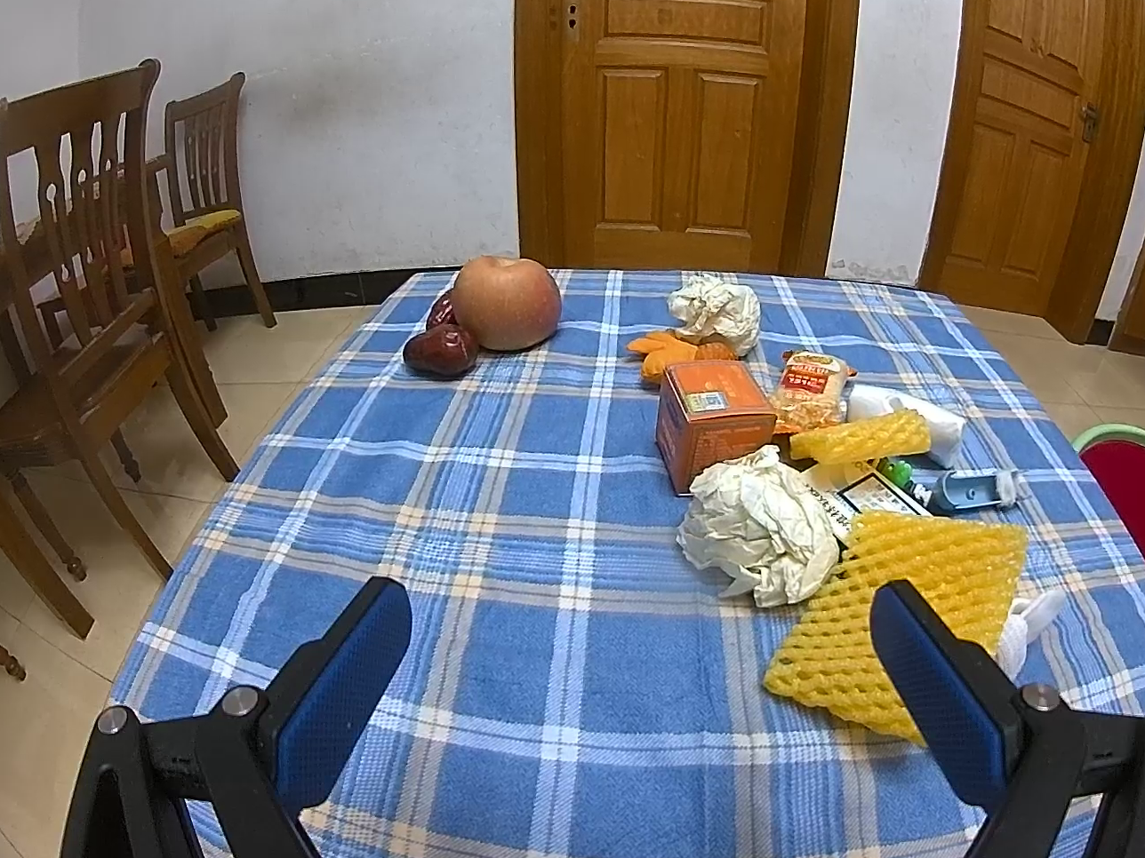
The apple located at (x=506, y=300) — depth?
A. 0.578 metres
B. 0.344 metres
B
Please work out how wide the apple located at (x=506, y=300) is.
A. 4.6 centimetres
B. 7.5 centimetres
B
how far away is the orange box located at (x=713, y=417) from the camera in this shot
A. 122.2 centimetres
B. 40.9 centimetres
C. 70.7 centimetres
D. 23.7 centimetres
D
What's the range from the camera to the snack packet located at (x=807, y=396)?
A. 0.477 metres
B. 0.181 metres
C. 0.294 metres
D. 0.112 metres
C
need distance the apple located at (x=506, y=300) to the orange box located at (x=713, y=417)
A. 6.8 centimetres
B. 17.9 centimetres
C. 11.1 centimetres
B
